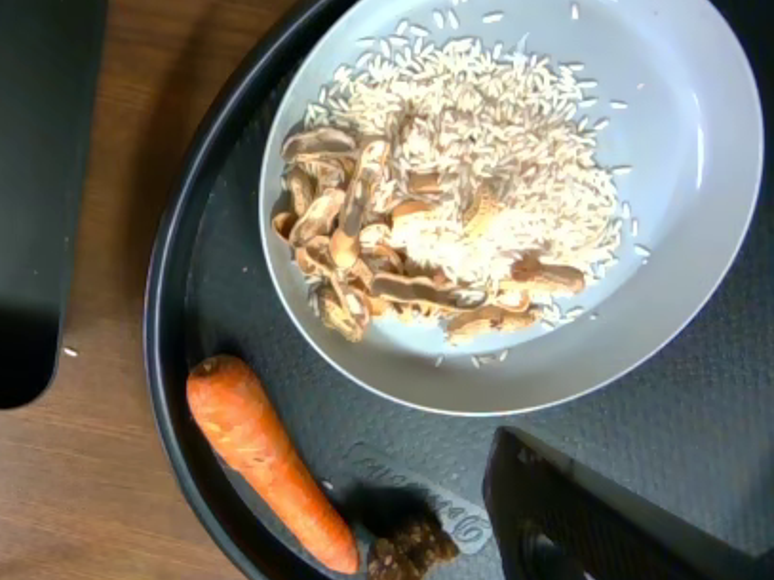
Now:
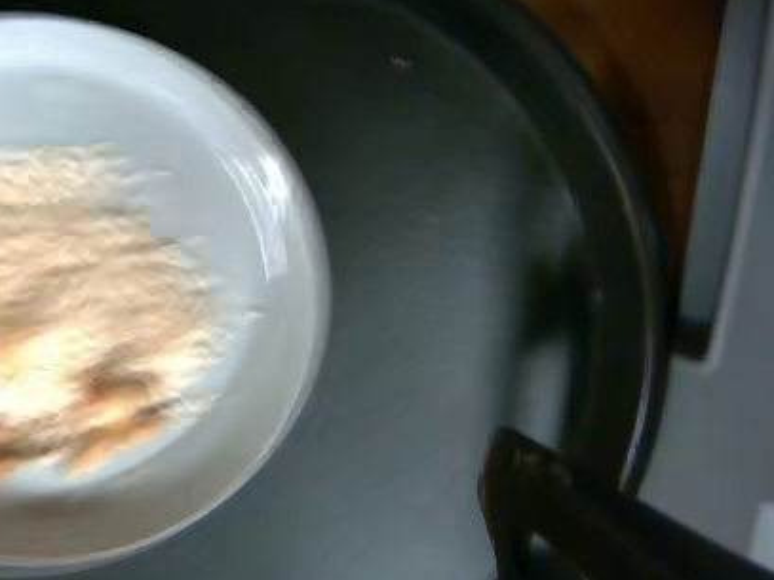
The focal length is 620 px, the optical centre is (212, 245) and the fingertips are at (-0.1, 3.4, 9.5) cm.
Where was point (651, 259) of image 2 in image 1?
out of view
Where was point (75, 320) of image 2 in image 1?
[524, 206]
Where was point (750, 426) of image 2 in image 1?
out of view
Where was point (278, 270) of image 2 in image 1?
[676, 220]
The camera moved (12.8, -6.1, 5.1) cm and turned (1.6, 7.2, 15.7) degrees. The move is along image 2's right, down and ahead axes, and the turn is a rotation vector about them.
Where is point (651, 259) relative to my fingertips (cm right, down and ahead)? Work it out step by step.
Match in image 1: out of view, so can't triangulate
Estimated depth ≈ 24.0 cm
Right of the camera ≈ 17.2 cm
Down from the camera ≈ 0.6 cm
Offset = (right, down, depth) - fingertips = (17.2, 0.6, 24.0) - (-0.1, 3.4, 9.5) = (17.3, -2.8, 14.5) cm
Between the fingers? no
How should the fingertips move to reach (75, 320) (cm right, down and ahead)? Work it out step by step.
Match in image 1: (524, 206)
Lens distortion: small
Without the rotation = (524, 206) rotated by (-1.6, -7.2, -15.7) degrees = (414, 156)
Disparity in x = 414 - 75 = 339 px
Pixels from centre = 414 - 212 = 202 px
Depth = (focal length × move right - pixels from centre × move ahead) / disparity = (620 × 12.8 - 202 × 5.1) / 339 = (7936 - 1030.2) / 339 = 6905.8 / 339 = 20.4 cm
Right of the camera = (x - centre x) × depth / focal length = (75 - 212) × 20.4 / 620 = -4.5 cm
Down from the camera = (y - centre y) × depth / focal length = (320 - 245) × 20.4 / 620 = 2.5 cm
Offset = (right, down, depth) - fingertips = (-4.5, 2.5, 20.4) - (-0.1, 3.4, 9.5) = (-4.4, -0.9, 10.9) cm
Between the fingers? no
